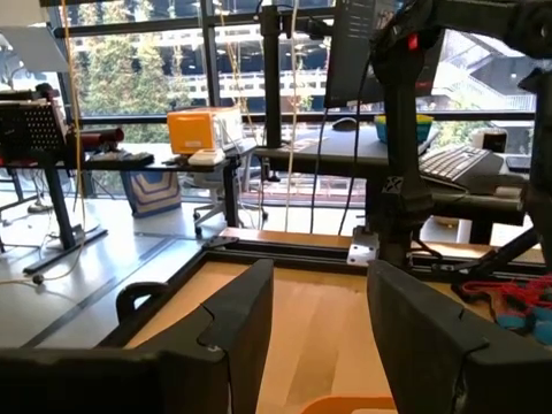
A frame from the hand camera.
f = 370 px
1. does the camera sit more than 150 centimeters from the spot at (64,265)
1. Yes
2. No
1
